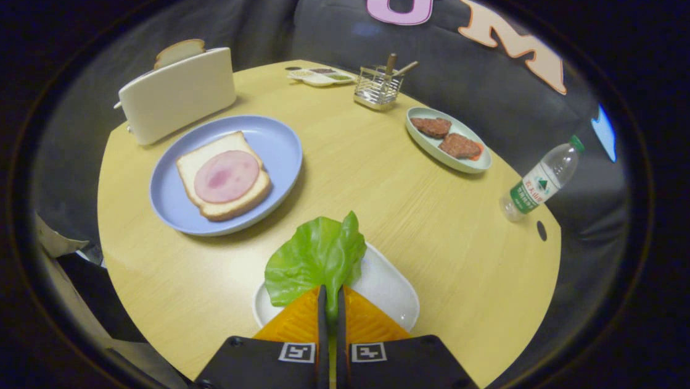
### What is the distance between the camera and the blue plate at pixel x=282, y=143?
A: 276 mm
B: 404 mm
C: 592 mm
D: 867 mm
A

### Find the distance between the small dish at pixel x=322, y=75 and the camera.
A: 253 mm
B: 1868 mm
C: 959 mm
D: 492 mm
D

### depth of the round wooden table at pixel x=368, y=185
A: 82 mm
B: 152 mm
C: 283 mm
C

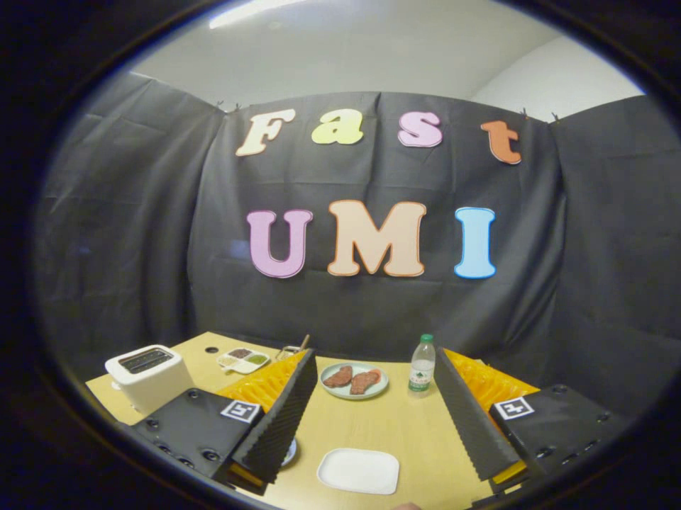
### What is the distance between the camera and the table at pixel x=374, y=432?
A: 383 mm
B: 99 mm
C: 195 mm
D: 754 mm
A

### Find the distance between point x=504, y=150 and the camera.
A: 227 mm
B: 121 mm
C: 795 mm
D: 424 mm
C

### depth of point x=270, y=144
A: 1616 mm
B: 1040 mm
B

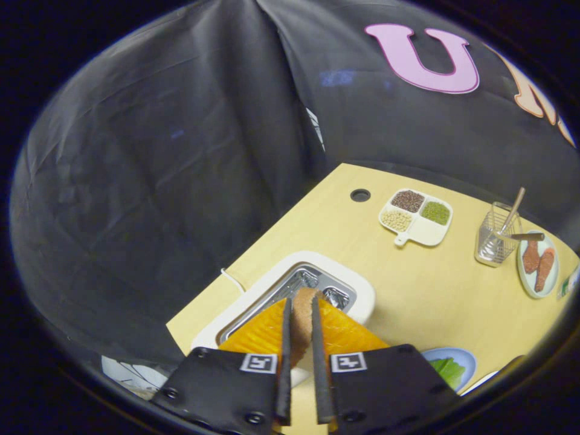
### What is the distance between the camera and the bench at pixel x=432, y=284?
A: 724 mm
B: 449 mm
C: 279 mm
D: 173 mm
C

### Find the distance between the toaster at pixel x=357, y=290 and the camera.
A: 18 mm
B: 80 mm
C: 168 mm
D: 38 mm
C

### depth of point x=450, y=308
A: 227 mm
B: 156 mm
A

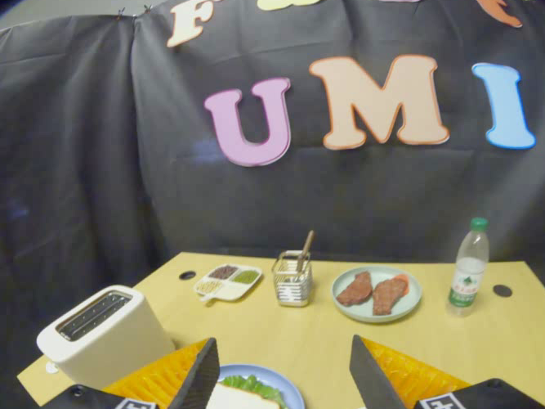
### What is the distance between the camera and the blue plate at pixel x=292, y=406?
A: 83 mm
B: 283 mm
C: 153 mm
B

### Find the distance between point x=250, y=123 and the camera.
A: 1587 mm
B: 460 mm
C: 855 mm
C

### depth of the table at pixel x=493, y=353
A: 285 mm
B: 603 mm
A

